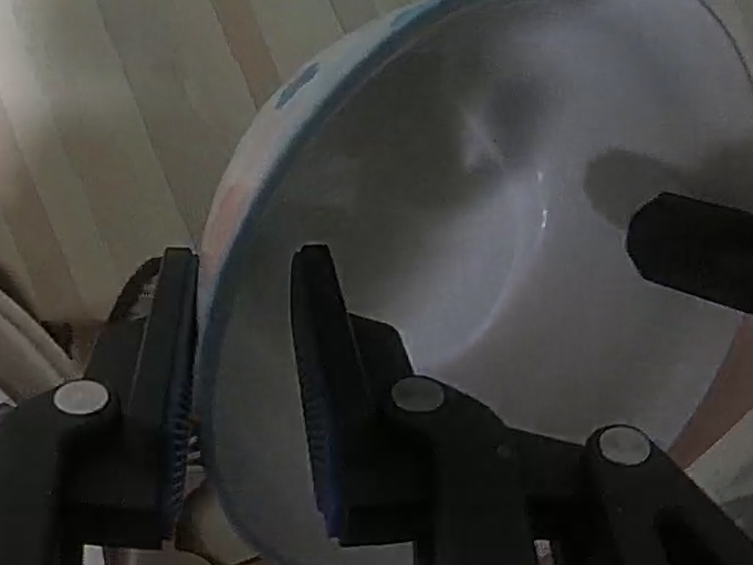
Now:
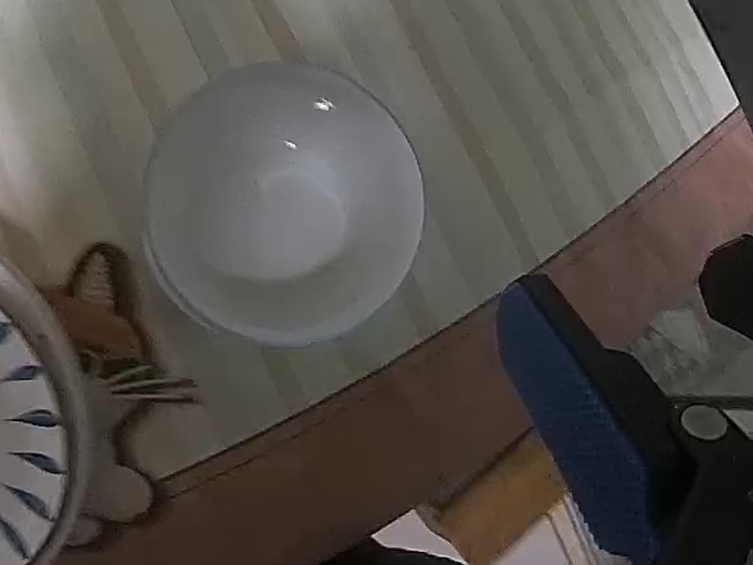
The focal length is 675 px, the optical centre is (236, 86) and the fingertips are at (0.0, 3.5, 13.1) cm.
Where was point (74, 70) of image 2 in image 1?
out of view
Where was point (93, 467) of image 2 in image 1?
[143, 553]
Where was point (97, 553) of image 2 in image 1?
out of view
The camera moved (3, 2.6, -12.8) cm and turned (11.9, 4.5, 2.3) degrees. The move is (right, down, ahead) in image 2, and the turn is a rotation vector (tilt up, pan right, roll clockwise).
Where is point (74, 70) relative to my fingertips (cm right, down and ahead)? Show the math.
Same point in image 1: out of view, so can't triangulate
Depth ≈ 36.2 cm
Right of the camera = (x - centre x) * depth / focal length = (74 - 236) * 36.2 / 675 = -8.7 cm
Down from the camera = (y - centre y) * depth / focal length = (70 - 86) * 36.2 / 675 = -0.9 cm
Offset = (right, down, depth) - fingertips = (-8.7, -0.9, 36.2) - (0.0, 3.5, 13.1) = (-8.7, -4.4, 23.1) cm
Is that point where the fingertips would close? no
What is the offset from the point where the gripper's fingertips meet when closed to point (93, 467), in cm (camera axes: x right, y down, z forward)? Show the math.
Same point in image 1: (143, 553)
Lens distortion: too large to triangulate
Depth ≈ 28.9 cm
Right of the camera ≈ -7.0 cm
Down from the camera ≈ 18.7 cm
Offset = (right, down, depth) - fingertips = (-7.0, 18.7, 28.9) - (0.0, 3.5, 13.1) = (-7.0, 15.2, 15.8) cm
Is that point where the fingertips would close? no
